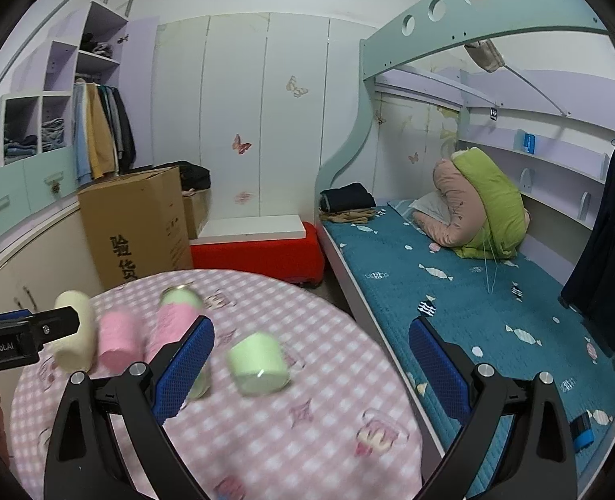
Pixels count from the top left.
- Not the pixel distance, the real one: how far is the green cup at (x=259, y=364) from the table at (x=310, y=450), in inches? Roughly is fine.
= 4
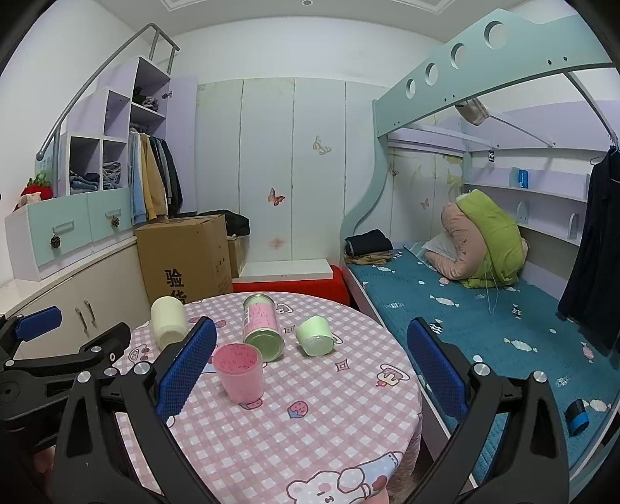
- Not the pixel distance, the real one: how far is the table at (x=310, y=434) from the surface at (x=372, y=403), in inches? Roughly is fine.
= 4
